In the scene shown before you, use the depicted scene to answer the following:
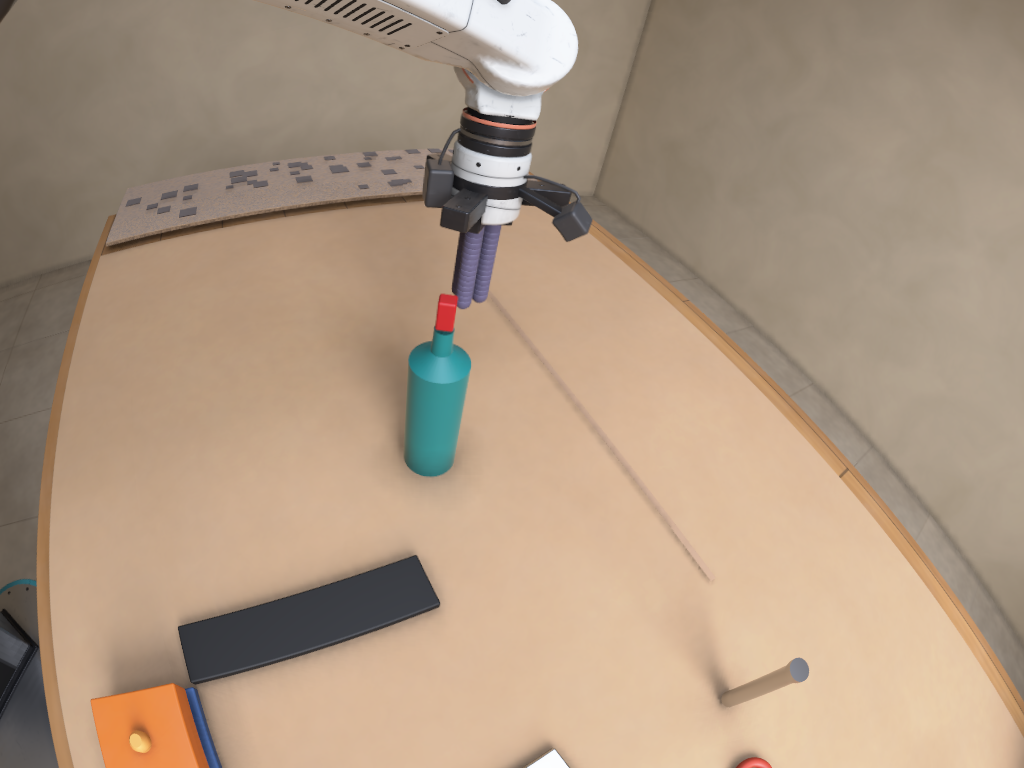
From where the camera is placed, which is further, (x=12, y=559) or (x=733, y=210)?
(x=733, y=210)

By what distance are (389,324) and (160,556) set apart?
39.6 centimetres

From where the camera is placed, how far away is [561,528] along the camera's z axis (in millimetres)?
451

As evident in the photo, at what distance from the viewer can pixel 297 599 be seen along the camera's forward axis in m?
0.339

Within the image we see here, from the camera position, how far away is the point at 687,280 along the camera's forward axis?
255.6 centimetres

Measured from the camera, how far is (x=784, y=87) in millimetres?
1782

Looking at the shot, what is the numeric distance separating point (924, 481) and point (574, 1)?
3013 mm

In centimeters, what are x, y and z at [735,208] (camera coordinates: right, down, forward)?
(118.4, -93.0, 226.8)

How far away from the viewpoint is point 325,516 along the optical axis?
40.9cm

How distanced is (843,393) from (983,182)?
3.955ft

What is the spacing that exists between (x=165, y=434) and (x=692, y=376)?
676 millimetres

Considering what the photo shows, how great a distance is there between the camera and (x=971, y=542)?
4.621 feet

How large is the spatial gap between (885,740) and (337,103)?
8.823ft

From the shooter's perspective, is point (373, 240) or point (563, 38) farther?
point (373, 240)

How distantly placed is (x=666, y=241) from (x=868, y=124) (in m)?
1.424

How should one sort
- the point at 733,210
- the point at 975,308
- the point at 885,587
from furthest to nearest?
the point at 733,210, the point at 975,308, the point at 885,587

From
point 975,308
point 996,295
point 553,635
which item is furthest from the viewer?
point 975,308

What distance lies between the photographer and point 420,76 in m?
2.057

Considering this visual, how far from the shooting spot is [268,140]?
6.255 ft

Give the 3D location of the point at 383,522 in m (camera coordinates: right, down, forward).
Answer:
(-0.117, 0.126, 0.419)

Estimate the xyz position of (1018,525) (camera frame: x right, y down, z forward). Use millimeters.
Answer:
(2173, 607, 1193)

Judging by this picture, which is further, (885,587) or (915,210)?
(915,210)

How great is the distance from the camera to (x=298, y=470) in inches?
17.16
